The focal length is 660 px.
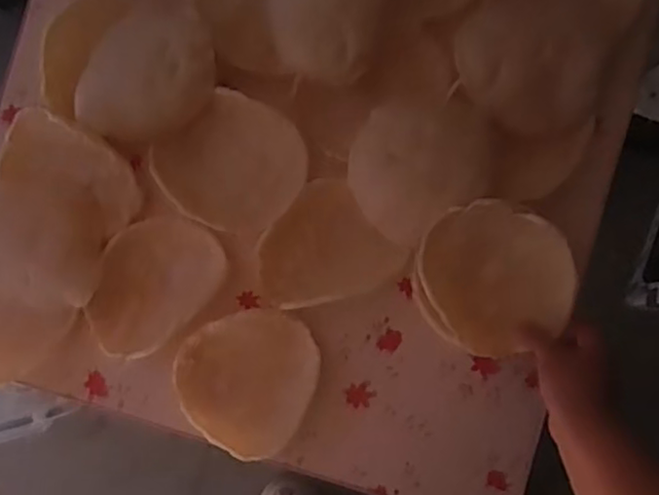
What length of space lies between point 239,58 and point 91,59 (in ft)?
0.457

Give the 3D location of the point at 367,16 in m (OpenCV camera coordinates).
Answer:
(0.033, -0.200, 0.571)

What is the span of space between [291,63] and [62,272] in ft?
0.924

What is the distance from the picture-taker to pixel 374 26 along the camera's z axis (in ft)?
1.888

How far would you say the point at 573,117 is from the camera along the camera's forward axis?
592 mm

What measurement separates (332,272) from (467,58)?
0.225 m

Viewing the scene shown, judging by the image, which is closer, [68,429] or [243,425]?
[243,425]

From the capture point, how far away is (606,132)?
605mm

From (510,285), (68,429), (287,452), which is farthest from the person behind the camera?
(68,429)

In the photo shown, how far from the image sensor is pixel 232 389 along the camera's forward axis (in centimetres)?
61.3

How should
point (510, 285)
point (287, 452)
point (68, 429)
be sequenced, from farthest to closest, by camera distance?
point (68, 429) → point (287, 452) → point (510, 285)

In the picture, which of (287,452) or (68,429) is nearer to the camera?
(287,452)

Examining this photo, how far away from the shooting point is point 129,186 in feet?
2.008

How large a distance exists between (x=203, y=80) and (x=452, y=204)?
0.809 ft

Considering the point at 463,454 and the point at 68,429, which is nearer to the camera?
the point at 463,454

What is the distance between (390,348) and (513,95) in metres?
0.255

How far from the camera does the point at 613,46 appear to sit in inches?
23.27

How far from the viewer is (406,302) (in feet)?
2.028

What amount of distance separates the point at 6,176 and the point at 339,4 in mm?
346

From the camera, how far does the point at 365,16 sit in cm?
57.1

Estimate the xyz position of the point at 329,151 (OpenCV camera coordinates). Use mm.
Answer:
(0, -89, 611)

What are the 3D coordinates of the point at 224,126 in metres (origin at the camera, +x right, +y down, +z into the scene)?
(-0.097, -0.111, 0.605)

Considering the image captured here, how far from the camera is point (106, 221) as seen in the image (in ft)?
2.014
